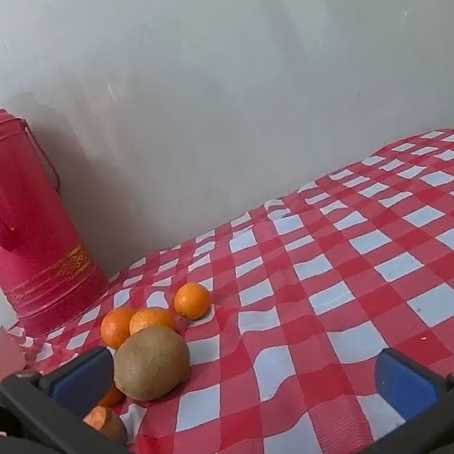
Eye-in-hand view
Input: Photographed from the same distance, which would take up fewer pixels in the image, the small orange @ (191, 299) or the red flask?
Output: The small orange
Input: If you packed items into a bag while scanning the picture left to right, would the kiwi-coloured fruit @ (152, 361) go in after the red flask?
Output: Yes
Input: Which would need the smaller protective sleeve, the red flask or the small orange @ (191, 299)?
Output: The small orange
Input: Suppose the camera were aimed squarely at the red flask. Which way, right or left, should it pan to center the small orange @ (191, 299)?
Output: Right
Input: If the rule is 'grab the kiwi-coloured fruit @ (152, 361) unless it is closer to the camera than the red flask', should the kiwi-coloured fruit @ (152, 361) be grabbed?
Output: No
Input: If the camera fired its flash, would the red flask catch less of that light than the kiwi-coloured fruit @ (152, 361)?
Output: Yes
